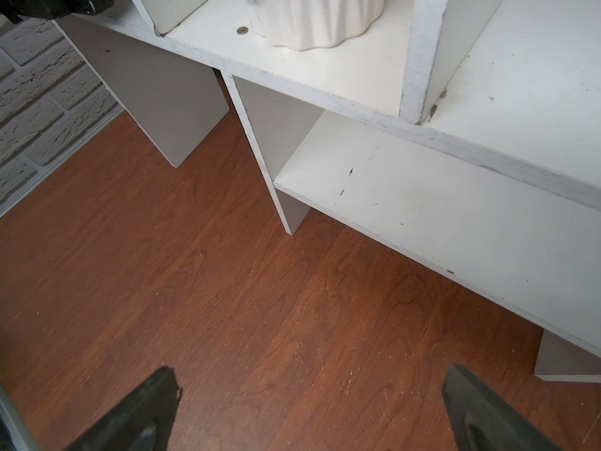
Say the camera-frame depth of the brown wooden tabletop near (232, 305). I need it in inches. That's 13.9 inches.
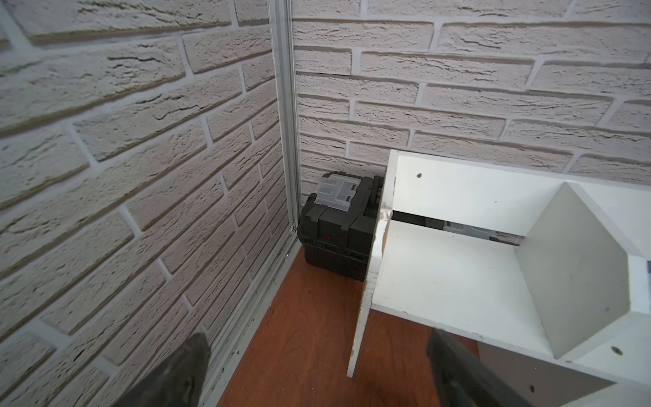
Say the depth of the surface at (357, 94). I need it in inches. That's 20.7 inches.
